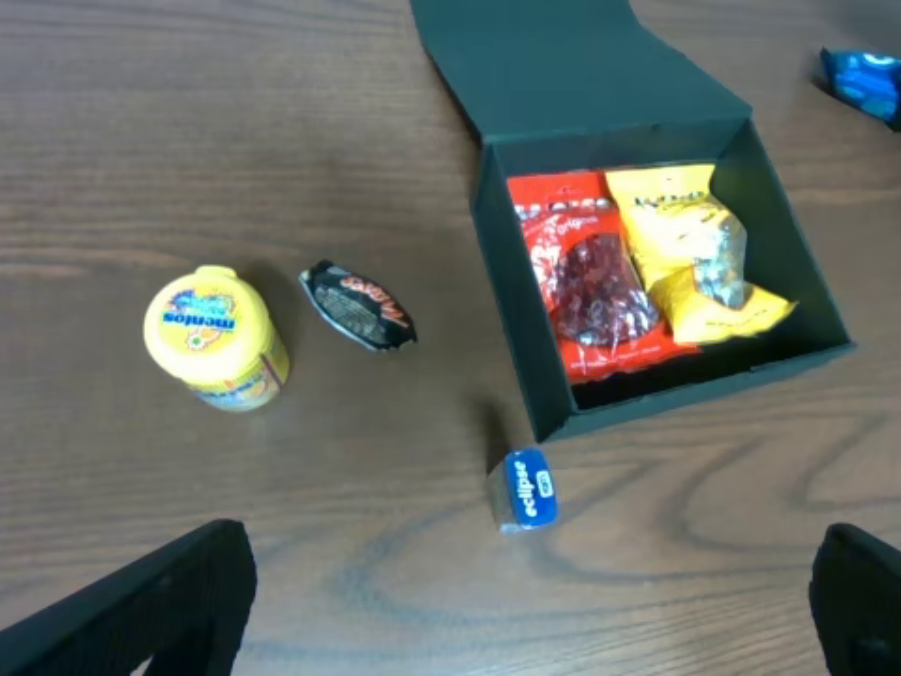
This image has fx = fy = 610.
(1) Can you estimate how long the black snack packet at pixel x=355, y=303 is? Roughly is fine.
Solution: 76 millimeters
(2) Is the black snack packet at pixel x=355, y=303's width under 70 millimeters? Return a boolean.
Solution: true
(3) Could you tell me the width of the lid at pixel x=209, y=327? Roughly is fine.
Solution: 55 millimeters
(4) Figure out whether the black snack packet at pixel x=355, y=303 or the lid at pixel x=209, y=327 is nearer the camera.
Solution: the lid
